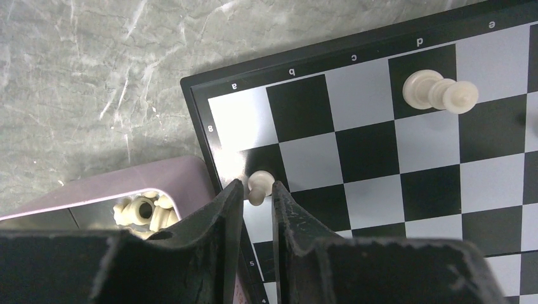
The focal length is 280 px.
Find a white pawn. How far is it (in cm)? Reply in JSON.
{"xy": [260, 180], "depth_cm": 15.8}
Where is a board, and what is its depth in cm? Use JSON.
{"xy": [396, 170], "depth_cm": 15.3}
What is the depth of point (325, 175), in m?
0.16
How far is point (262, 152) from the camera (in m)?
0.16
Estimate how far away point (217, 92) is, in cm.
15.0
